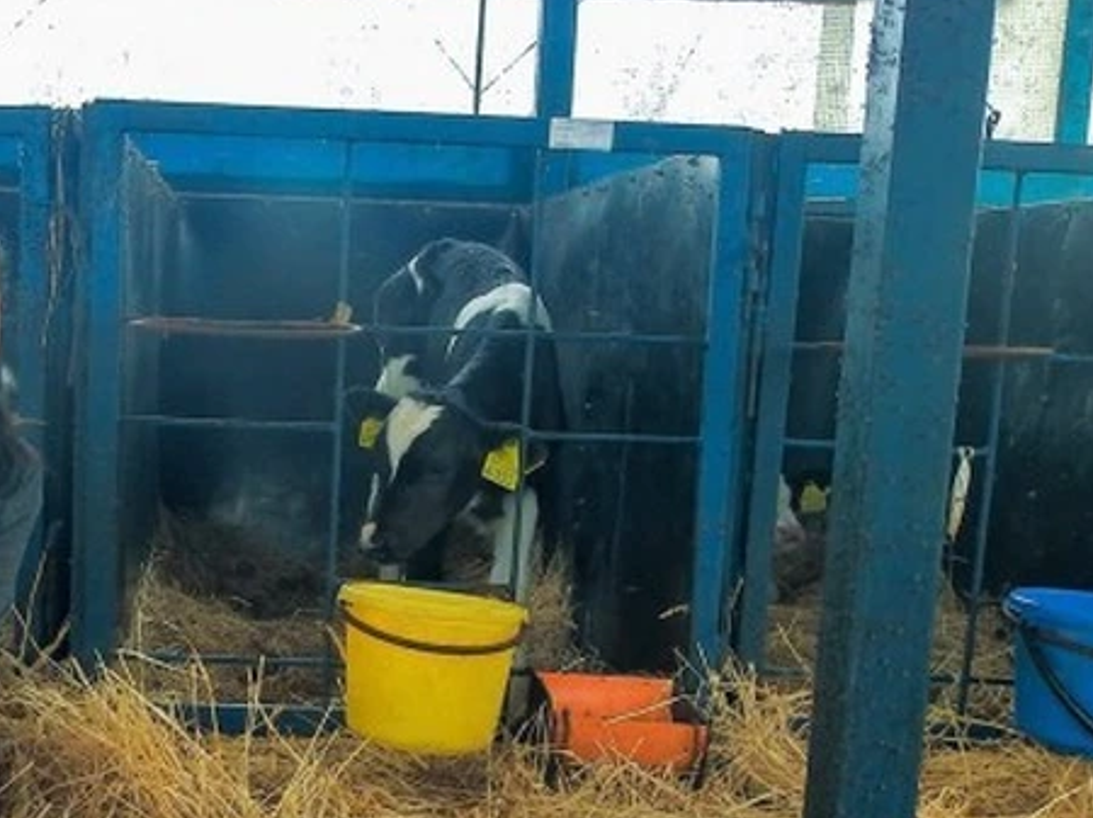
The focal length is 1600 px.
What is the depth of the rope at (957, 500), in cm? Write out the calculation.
Edges: (966, 445), (952, 542)
Physical size ≈ 27.8 cm
Size in pixels = √((966 - 952)² + (542 - 445)²) = 98 px
Distance = focal length × physical size / size in pixels = 1600 × 27.8 / 98 = 453.9 cm
